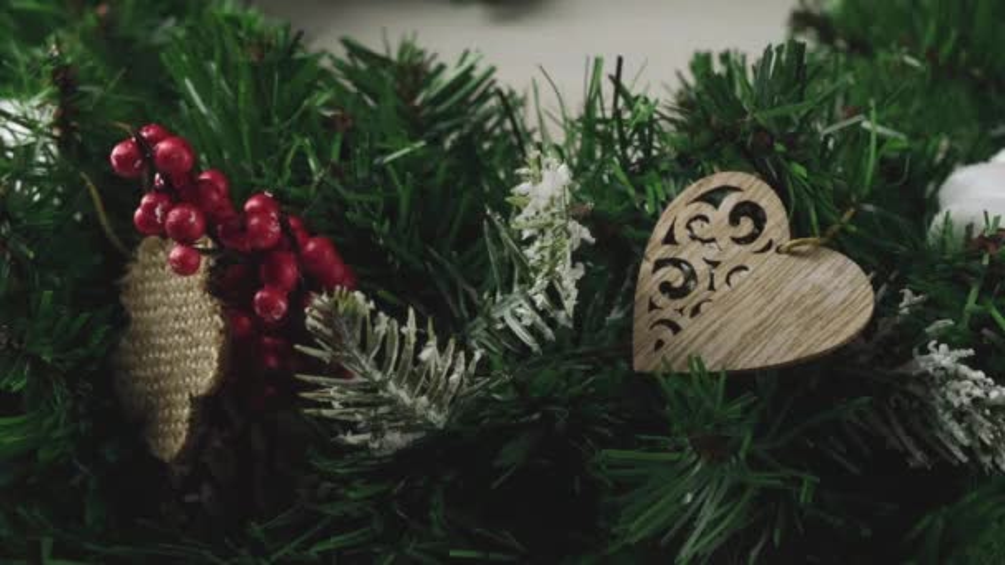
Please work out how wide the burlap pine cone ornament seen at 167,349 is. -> 1.3 in
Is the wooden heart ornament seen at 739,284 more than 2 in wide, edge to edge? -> Yes
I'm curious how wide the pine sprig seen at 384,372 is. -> 1.6 in
